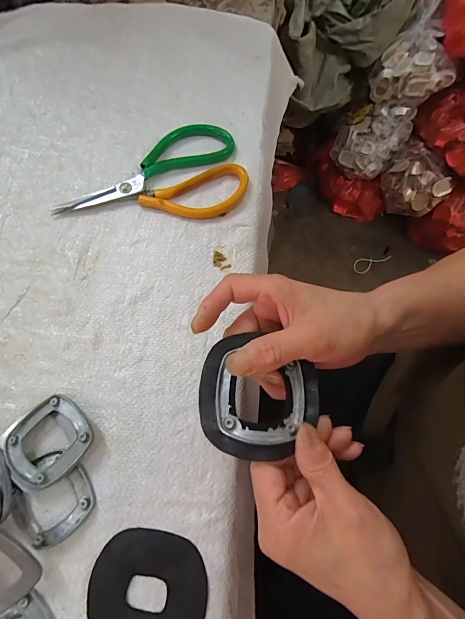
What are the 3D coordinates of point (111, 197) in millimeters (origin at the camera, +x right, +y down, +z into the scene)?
(-123, -112, 333)

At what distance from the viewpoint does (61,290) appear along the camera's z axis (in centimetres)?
30.4

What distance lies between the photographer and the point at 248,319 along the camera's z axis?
0.775 feet

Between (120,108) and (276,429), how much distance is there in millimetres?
383

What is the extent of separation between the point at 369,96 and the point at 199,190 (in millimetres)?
918

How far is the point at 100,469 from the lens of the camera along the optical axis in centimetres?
25.4

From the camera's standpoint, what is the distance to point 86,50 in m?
0.410

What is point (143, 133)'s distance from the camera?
1.212ft

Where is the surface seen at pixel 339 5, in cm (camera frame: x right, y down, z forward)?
(25.9, -74.4, 86.0)

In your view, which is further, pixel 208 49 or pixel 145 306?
pixel 208 49

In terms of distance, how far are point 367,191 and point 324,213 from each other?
145 mm

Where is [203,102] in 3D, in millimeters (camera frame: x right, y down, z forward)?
(-34, -233, 384)

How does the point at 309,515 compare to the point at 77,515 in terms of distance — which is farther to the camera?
the point at 77,515

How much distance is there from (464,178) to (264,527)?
1133 millimetres

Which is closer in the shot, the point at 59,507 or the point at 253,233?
the point at 59,507

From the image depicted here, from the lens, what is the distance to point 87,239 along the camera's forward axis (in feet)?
1.058

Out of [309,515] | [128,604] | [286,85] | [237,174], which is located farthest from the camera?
[286,85]

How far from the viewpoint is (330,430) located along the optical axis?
0.217 m

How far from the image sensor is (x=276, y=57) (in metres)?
0.442

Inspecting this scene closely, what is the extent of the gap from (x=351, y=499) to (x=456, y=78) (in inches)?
46.48

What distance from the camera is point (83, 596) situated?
0.742ft

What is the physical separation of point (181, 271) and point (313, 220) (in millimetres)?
972

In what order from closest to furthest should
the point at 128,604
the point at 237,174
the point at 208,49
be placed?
the point at 128,604 → the point at 237,174 → the point at 208,49
